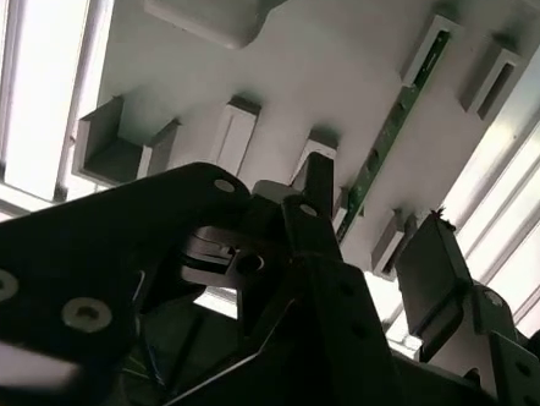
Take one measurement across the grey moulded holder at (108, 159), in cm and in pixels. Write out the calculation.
Physical span: about 4.8 cm
Opposite edges: (77, 131), (169, 156)
Span in pixels = sqrt((169 - 77)^2 + (156 - 131)^2) = 95 px
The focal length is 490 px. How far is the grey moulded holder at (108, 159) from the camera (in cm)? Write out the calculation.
Depth = focal length * physical span / span in pixels = 490 * 4.8 / 95 = 24.8 cm
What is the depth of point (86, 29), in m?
0.260
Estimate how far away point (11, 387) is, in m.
0.061
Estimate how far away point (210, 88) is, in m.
0.265
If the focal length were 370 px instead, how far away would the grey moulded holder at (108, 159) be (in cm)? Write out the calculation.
Depth = focal length * physical span / span in pixels = 370 * 4.8 / 95 = 18.7 cm
